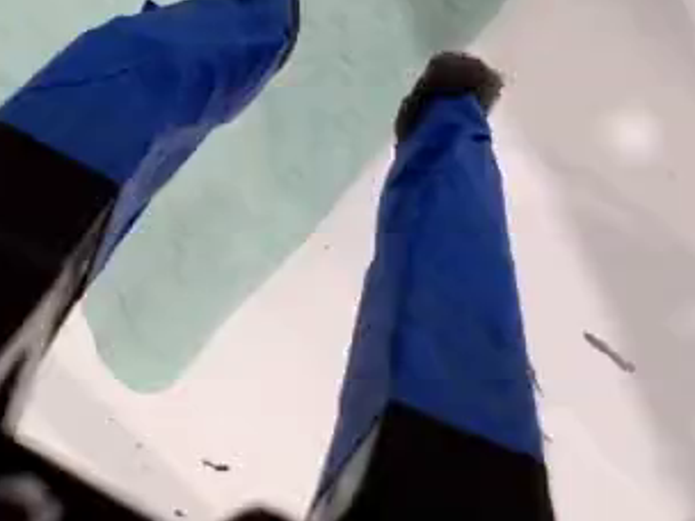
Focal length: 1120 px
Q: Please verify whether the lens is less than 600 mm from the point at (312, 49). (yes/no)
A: yes
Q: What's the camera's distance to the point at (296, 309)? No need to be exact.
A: 35 cm
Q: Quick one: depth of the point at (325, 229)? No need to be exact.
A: 33 cm
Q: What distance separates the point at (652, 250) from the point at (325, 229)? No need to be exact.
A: 10 cm
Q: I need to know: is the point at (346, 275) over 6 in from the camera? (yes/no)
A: yes
